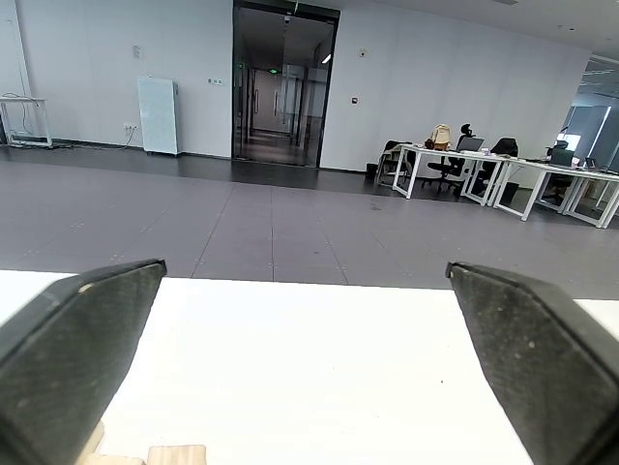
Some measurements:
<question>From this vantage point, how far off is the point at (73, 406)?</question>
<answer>It's roughly 2.5 in from the lens.</answer>
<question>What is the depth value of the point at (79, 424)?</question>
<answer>Depth: 2.5 in.</answer>
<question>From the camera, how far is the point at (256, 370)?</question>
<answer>I'd estimate 11.3 in.</answer>
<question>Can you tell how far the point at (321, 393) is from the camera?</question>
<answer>The depth is 10.7 in.</answer>
